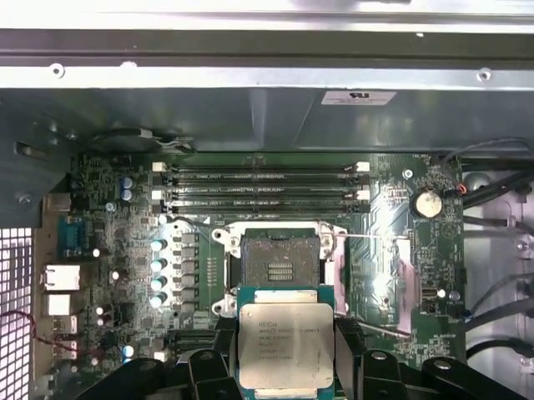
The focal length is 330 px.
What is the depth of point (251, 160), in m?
0.254
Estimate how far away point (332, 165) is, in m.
0.253
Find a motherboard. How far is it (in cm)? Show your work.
Position in the image: (163, 232)
Edges: (50, 270), (463, 267)
Size in the image = √((463 - 50)² + (270 - 267)²) = 413 px
Actual size ≈ 30.0 cm
Distance from the camera = focal length · actual size / size in the image = 330 · 30.0 / 413 = 24.0 cm
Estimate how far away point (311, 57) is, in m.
0.106
